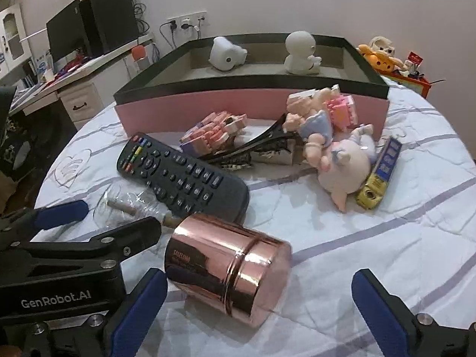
Query: What's the actual width across the rose-gold metal can @ (234, 267), in cm? Answer in JSON.
Result: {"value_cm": 4.0}
Query: Let me check the distance from the black remote @ (183, 182) to the rose-gold metal can @ (234, 267). In cm, please. Answer in JSON.
Result: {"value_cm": 9.0}
Query: Okay, the rose-gold metal can @ (234, 267) versus the black remote @ (183, 182): which one's closer to the camera? Answer in JSON.
Result: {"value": "rose-gold metal can"}
Query: Estimate the actual length of the rose-gold metal can @ (234, 267). In cm, please. Answer in JSON.
Result: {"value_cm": 6.1}
